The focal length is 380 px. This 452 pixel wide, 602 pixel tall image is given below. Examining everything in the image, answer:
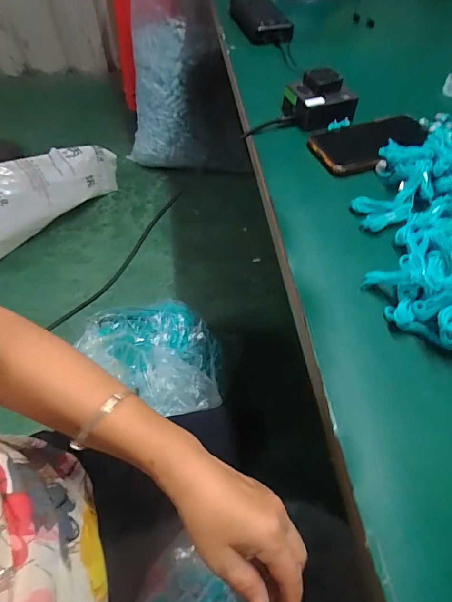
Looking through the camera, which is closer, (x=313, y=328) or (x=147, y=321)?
(x=313, y=328)

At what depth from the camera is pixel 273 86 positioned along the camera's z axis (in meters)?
0.66

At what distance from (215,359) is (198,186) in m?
0.86

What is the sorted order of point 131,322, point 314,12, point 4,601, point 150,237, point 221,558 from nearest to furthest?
point 4,601
point 221,558
point 314,12
point 131,322
point 150,237

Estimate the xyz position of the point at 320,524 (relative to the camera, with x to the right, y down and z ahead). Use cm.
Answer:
(16.6, 39.3, 66.8)

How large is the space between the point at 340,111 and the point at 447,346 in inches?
13.48

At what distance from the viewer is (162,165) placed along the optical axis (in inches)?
63.18

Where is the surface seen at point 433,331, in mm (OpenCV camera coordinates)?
(175, 26, 322)

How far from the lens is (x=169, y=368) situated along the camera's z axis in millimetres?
872

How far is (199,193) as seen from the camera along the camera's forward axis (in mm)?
1535

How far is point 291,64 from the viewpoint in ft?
2.13

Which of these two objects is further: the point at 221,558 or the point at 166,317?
the point at 166,317

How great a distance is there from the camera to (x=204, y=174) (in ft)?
5.05

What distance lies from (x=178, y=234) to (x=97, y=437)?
1246 mm

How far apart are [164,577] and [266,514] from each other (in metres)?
0.39

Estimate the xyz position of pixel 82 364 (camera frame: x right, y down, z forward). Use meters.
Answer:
(-0.118, 0.052, 0.312)

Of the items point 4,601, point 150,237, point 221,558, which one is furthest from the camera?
point 150,237

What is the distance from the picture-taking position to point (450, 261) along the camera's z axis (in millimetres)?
324

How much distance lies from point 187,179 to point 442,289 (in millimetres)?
1368

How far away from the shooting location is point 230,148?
4.519 ft

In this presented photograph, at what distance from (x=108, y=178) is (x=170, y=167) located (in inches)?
10.18

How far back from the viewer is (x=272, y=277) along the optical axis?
118.1 cm

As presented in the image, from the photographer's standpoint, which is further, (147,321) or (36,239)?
(36,239)
